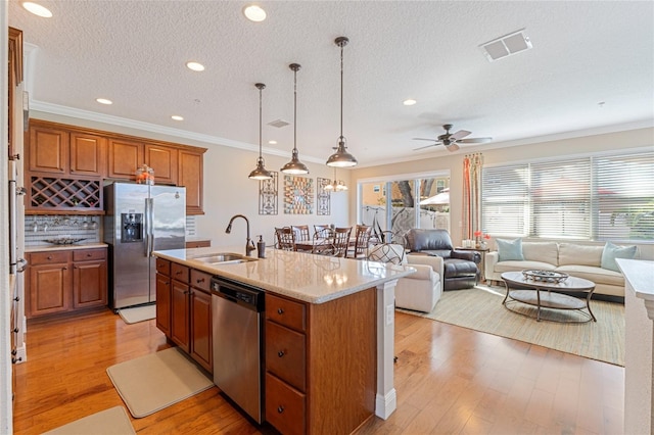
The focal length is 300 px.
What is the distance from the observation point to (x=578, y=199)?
5297 mm

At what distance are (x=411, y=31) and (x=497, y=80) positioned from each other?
1.47 m

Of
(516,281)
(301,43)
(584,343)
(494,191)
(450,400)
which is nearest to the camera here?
(450,400)

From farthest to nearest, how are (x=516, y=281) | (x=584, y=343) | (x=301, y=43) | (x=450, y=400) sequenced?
(x=516, y=281)
(x=584, y=343)
(x=301, y=43)
(x=450, y=400)

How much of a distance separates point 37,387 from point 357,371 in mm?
2486

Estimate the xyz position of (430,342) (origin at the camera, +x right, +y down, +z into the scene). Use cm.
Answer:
(107, 130, 309)

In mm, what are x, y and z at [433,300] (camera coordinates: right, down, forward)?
(1437, 1121, 4016)

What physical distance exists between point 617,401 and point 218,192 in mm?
5777

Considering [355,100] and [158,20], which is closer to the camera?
[158,20]

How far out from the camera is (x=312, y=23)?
90.9 inches

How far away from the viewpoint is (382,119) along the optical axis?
15.1 feet

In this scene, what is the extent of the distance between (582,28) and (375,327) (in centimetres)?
283

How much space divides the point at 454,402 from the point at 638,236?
4994 mm

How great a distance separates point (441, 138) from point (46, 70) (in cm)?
503

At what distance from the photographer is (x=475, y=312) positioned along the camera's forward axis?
13.1ft

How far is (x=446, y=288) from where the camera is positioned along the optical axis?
203 inches

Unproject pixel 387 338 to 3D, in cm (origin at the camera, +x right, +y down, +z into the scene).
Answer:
(40, 79, 196)

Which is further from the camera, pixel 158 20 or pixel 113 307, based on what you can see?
pixel 113 307

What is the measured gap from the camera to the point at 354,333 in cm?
178

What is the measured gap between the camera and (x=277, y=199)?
22.2ft

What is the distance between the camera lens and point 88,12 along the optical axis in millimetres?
2189

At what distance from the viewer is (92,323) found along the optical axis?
11.8 ft
